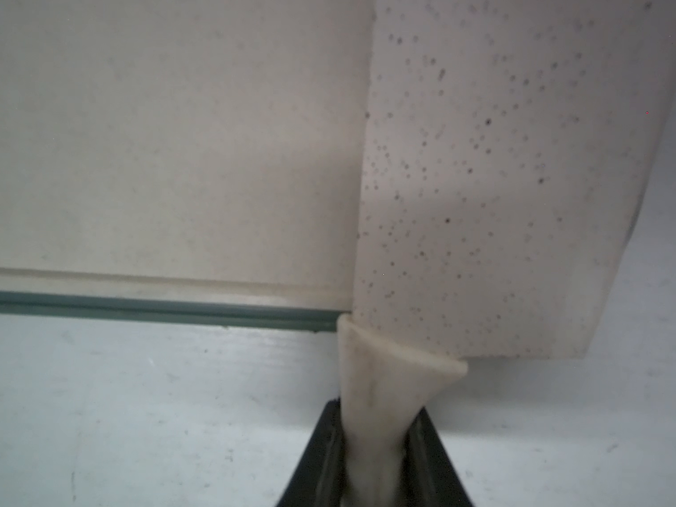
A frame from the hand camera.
**Question:** Depth estimate for the knife @ (x=493, y=166), please. Roughly is fine. Reply in plain English.
**Answer:** Its depth is about 7 cm.

**Question:** How far off is the broad blade @ (x=485, y=222) from the white tabletop @ (x=124, y=421)? Roughly is fine. Reply in plain English.
**Answer:** Close to 13 cm.

**Question:** How much farther away does the white tabletop @ (x=124, y=421) sit than point (x=92, y=130)? Roughly is fine. Reply in plain English.
**Answer:** Approximately 3 cm.

**Question:** The broad blade @ (x=485, y=222) vs point (x=289, y=316): is the first one nearer the camera? True or false?
**Answer:** True.

**Question:** Give the depth of the cutting board @ (x=147, y=121) relative to the camera. Roughly is fine. Reply in plain English.
**Answer:** It's about 8 cm away.

